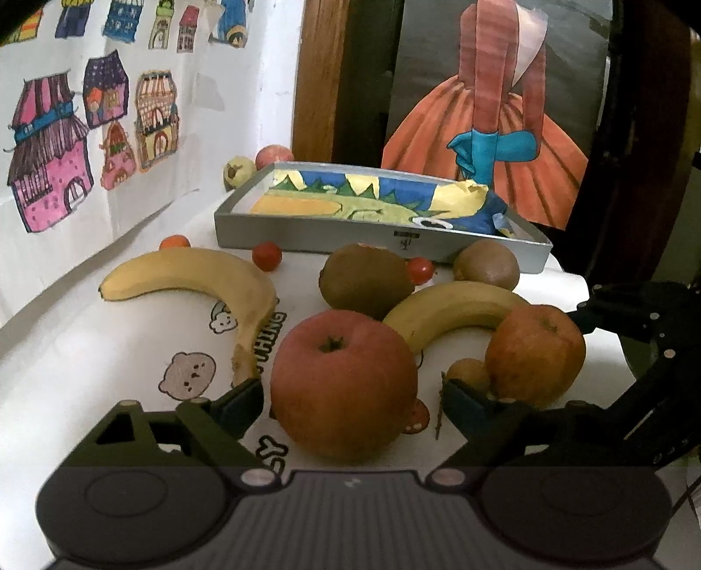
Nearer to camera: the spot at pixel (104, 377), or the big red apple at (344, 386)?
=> The big red apple at (344, 386).
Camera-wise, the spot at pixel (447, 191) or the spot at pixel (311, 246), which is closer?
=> The spot at pixel (311, 246).
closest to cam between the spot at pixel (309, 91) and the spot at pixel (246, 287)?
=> The spot at pixel (246, 287).
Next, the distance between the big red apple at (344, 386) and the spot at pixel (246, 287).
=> 0.126 m.
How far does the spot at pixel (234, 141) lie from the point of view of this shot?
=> 0.451 m.
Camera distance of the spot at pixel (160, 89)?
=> 0.231 m.
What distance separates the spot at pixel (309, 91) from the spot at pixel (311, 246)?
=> 0.383 m.
